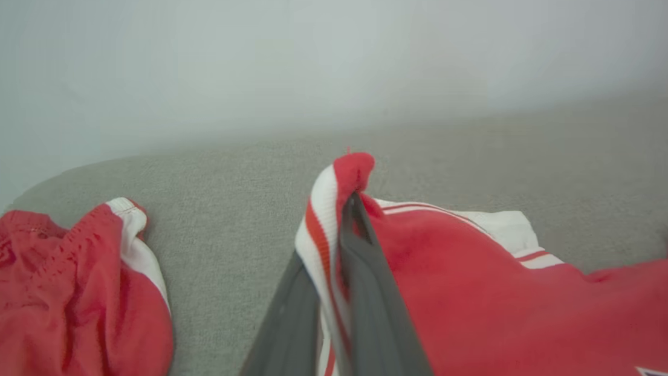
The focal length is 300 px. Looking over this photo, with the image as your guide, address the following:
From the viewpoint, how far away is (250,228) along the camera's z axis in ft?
0.76

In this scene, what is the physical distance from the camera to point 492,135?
317 millimetres

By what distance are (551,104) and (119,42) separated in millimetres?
654

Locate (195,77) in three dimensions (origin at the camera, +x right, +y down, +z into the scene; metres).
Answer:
(-0.182, -0.147, 0.379)

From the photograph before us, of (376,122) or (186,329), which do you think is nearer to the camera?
(186,329)

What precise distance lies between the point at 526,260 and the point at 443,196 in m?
0.08

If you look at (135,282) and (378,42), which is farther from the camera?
(378,42)

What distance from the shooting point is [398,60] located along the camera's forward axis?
0.40 metres

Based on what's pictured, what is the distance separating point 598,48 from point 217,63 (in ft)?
1.85

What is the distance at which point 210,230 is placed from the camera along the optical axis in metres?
0.23

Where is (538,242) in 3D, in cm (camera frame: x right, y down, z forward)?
(15.5, 4.1, 21.4)

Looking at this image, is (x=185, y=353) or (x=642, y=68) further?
(x=642, y=68)

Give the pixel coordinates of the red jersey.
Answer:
[489,289]

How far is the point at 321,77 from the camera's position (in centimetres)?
40.5

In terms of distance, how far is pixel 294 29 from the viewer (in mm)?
358

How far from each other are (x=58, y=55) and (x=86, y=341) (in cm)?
36.3

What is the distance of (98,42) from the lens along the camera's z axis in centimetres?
33.2

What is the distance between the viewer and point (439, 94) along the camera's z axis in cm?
44.9
